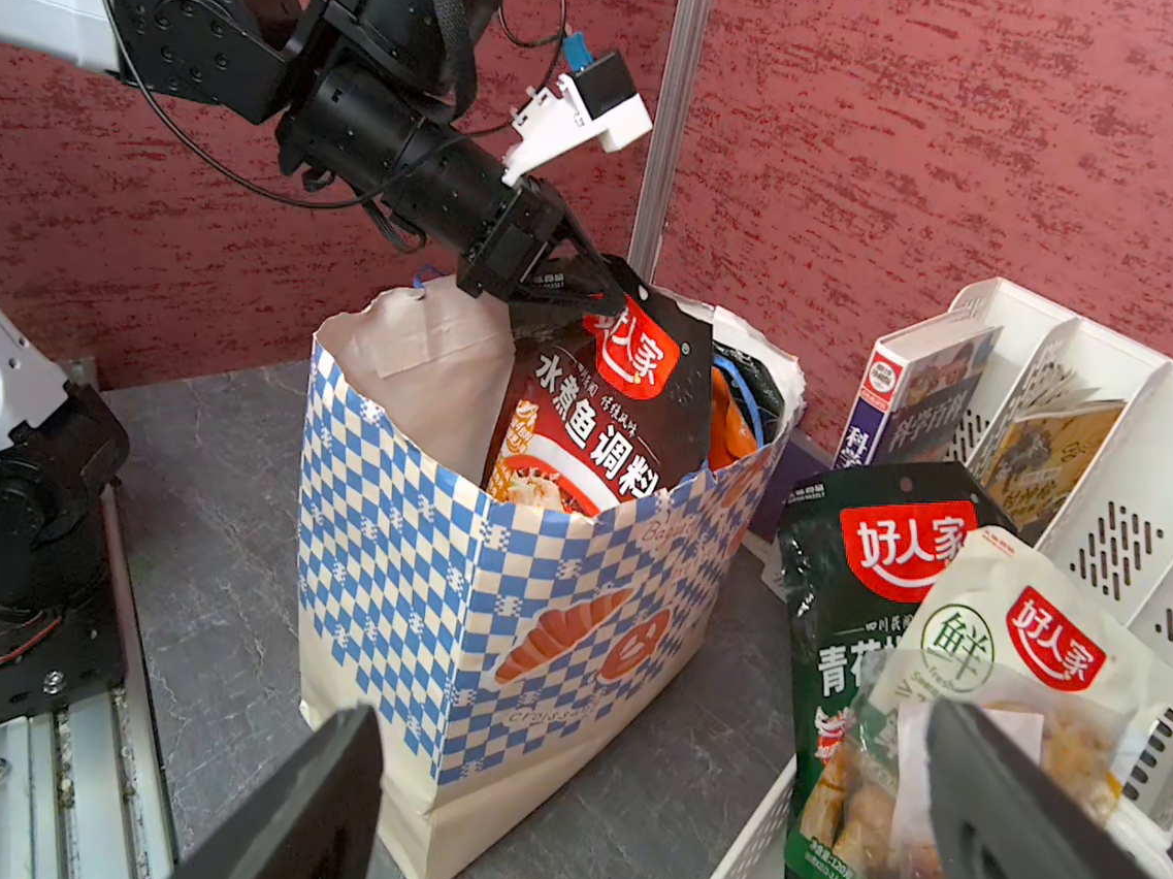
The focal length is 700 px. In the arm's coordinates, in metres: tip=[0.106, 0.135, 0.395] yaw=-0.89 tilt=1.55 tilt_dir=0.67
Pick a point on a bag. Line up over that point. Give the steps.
Bag: at (508, 625)
Spot straight below the gripper: below the image
Gap right in the image ≈ -0.031 m
Gap up in the image ≈ 0.164 m
Image right, in the arm's axes = (cos(yaw), sin(yaw)) = (cos(-0.89), sin(-0.89)) = (0.629, -0.777)
Image up, in the arm's axes = (-sin(yaw), cos(yaw)) = (0.777, 0.629)
Move = gap right · image right + gap up · image up = -0.031 · (0.629, -0.777) + 0.164 · (0.777, 0.629) = (0.108, 0.127) m
New position = tip + move = (0.106, 0.135) + (0.108, 0.127) = (0.214, 0.262) m
Distance to move = √(0.108² + 0.127²) = 0.167 m
Lined up before moving (within 0.02 m)? 0.167 ≥ 0.02, so no
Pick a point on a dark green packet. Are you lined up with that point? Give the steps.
Dark green packet: at (879, 522)
Spot straight below the gripper: below the image
Gap right in the image ≈ 0.190 m
Gap up in the image ≈ 0.294 m
Image right, in the arm's axes = (cos(yaw), sin(yaw)) = (cos(-0.89), sin(-0.89)) = (0.629, -0.777)
Image up, in the arm's axes = (-sin(yaw), cos(yaw)) = (0.777, 0.629)
Move = gap right · image right + gap up · image up = 0.190 · (0.629, -0.777) + 0.294 · (0.777, 0.629) = (0.348, 0.037) m
New position = tip + move = (0.106, 0.135) + (0.348, 0.037) = (0.454, 0.172) m
Distance to move = √(0.348² + 0.037²) = 0.350 m
Lined up (within 0.02 m)? 0.350 ≥ 0.02, so no
